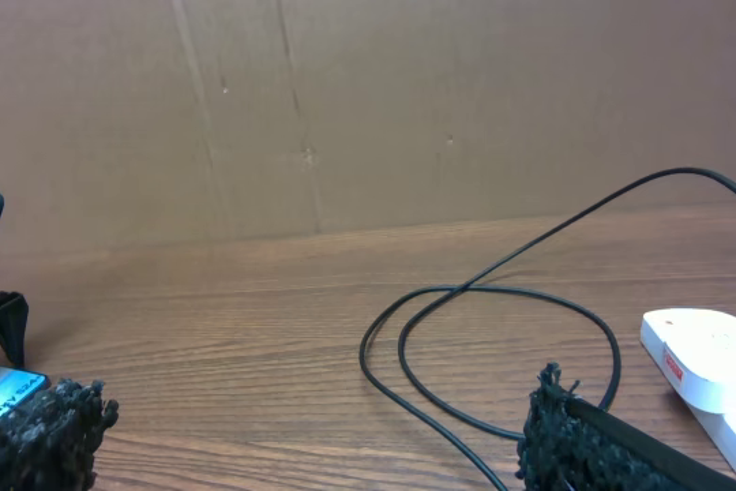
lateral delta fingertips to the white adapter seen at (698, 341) Just about 23.9 centimeters right.
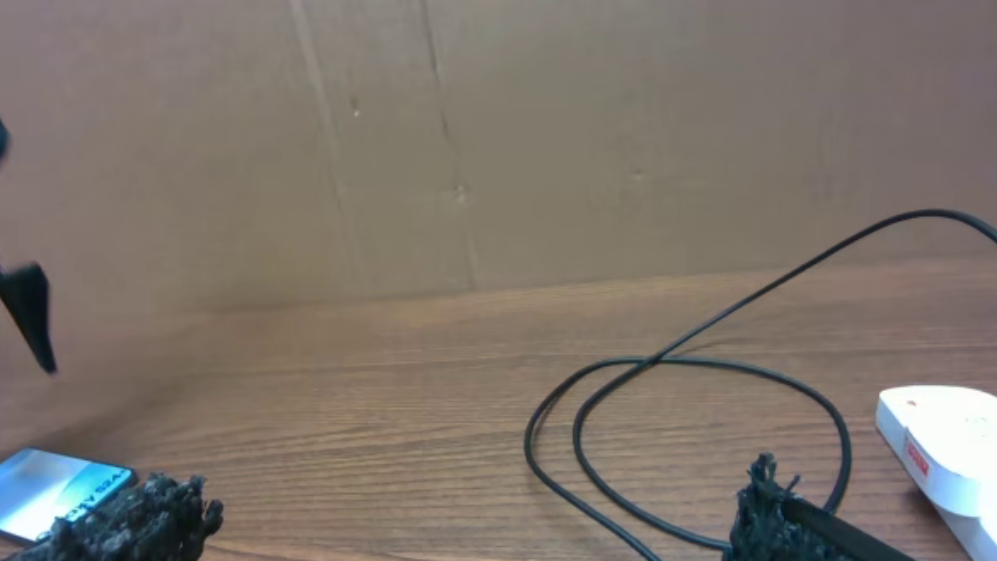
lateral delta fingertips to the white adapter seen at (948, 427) Just about 23.9 centimeters right.
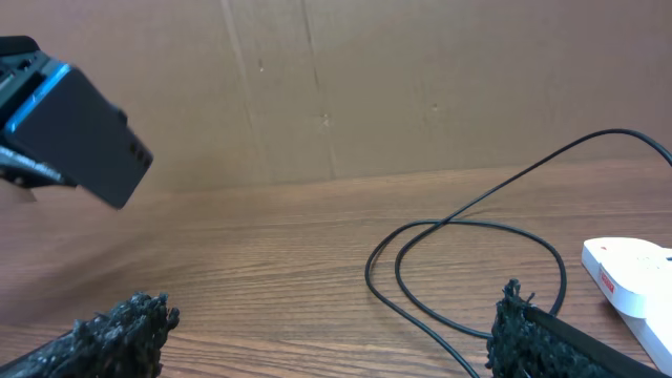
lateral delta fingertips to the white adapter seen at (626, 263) Just about 23.9 centimeters right.
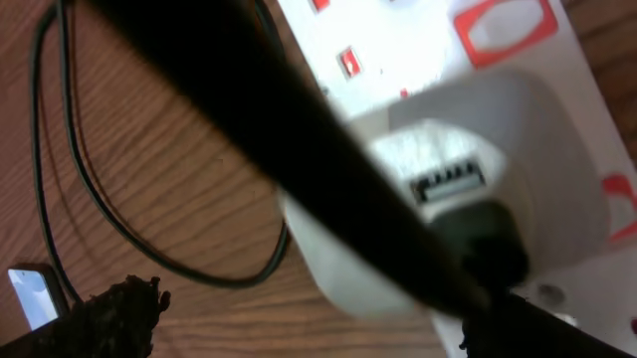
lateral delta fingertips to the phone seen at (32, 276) Just about 25.5 centimeters left.
